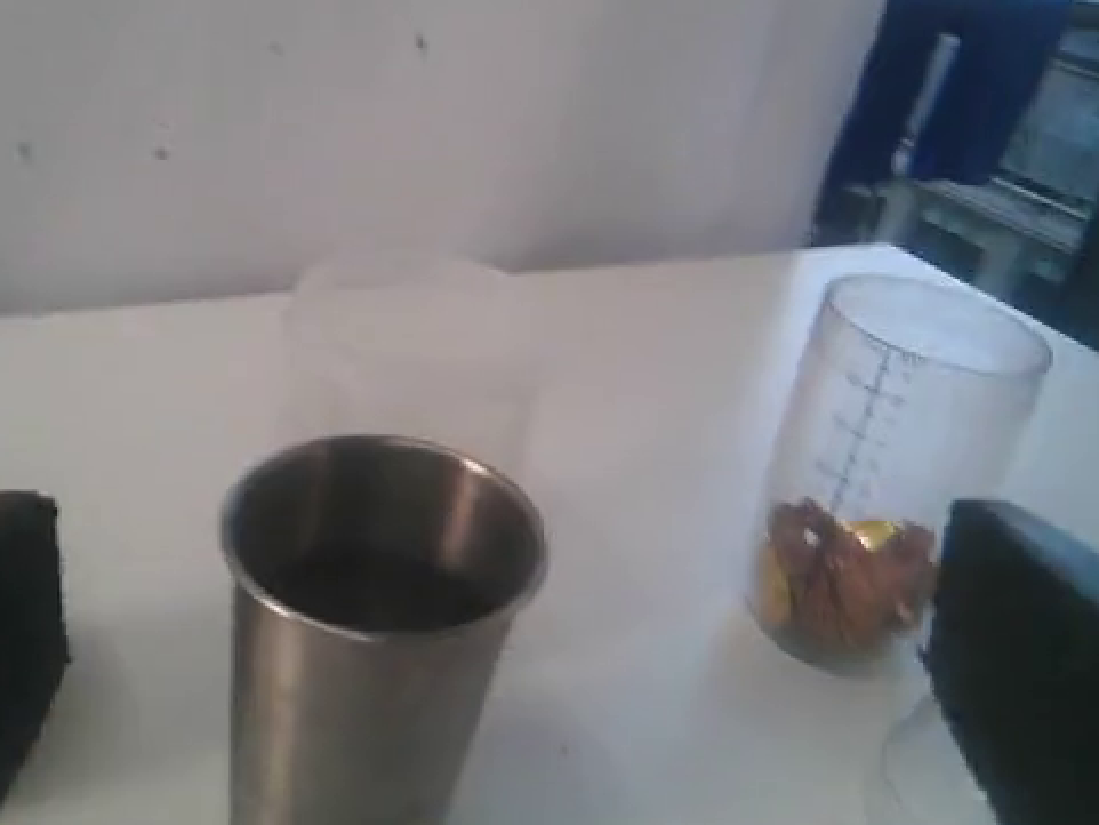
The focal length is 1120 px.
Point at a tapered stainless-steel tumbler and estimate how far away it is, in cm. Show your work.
Position in the image: (382, 652)
Endpoints: (231, 644), (503, 644)
Span in the image = 503 - 231 = 272 px
True span ≈ 7.0 cm
Distance = focal length * true span / span in the image = 1120 * 7.0 / 272 = 28.8 cm
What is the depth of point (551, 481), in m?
0.553
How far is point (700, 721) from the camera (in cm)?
41.7
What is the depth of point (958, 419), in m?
0.398
